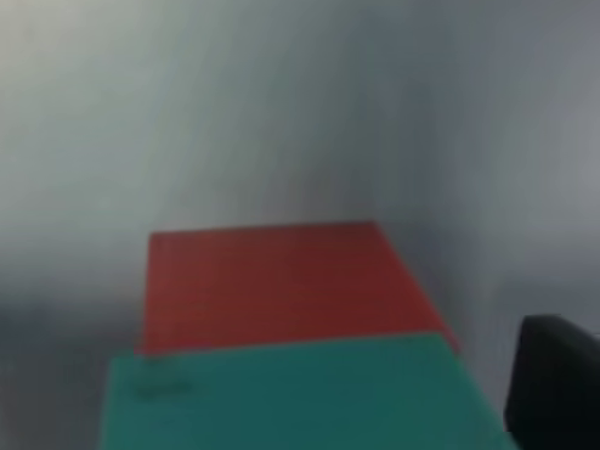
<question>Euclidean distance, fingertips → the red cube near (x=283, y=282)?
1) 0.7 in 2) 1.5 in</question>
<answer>1</answer>
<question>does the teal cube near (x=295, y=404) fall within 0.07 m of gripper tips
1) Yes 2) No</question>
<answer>1</answer>
